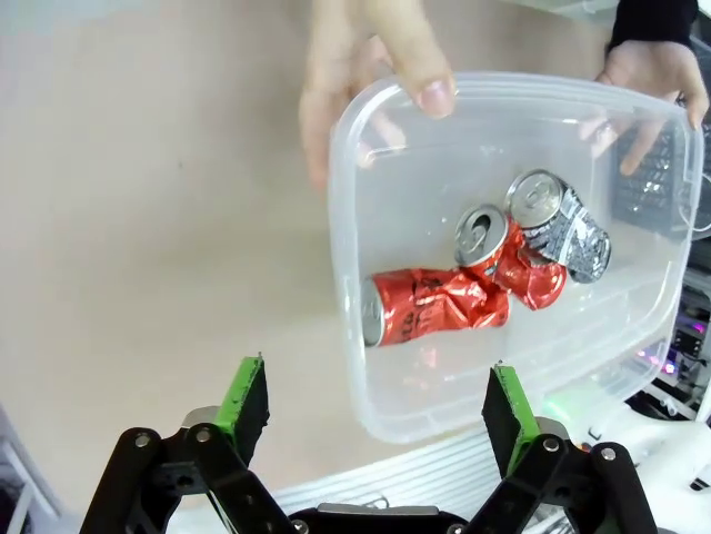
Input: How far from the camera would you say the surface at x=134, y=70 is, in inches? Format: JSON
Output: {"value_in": 12.3}
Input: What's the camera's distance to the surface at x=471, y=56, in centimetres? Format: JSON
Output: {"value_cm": 40.6}
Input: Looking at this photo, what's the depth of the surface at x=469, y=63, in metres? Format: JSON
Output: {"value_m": 0.408}
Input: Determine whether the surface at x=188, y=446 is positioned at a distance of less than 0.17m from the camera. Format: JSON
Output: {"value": true}
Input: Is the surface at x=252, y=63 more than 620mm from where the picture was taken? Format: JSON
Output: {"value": false}
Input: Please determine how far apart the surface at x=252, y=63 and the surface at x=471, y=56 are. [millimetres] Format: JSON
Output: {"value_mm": 245}
